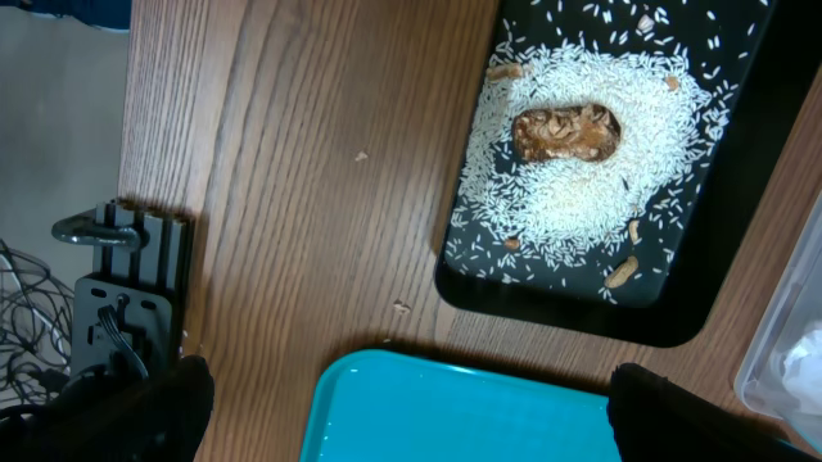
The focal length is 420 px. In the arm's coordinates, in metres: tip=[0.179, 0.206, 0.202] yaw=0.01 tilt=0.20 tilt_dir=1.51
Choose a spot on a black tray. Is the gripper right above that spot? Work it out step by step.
Black tray: pixel (658, 318)
Going straight down, the gripper lands at: (407, 204)
Error right in the image ≈ 0.186 m
Error up in the image ≈ -0.082 m
Image right, in the arm's axes = (cos(yaw), sin(yaw)) = (cos(0.01), sin(0.01)) = (1.000, 0.010)
Image up, in the arm's axes = (-sin(yaw), cos(yaw)) = (-0.010, 1.000)
Move = error right · image right + error up · image up = 0.186 · (1.000, 0.010) + (-0.082) · (-0.010, 1.000) = (0.187, -0.080) m
Target = tip + move = (0.179, 0.206) + (0.187, -0.080) = (0.366, 0.126) m
Length of the move = √(0.187² + (-0.080)²) = 0.203 m
Lined up (within 0.02 m)? 0.203 ≥ 0.02, so no
